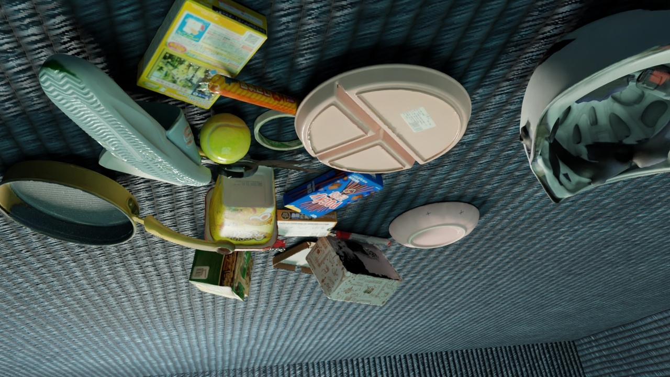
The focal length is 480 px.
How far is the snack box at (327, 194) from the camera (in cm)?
82.7
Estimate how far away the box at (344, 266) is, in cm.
107.1
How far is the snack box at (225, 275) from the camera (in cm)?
100.5
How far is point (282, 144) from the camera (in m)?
0.658
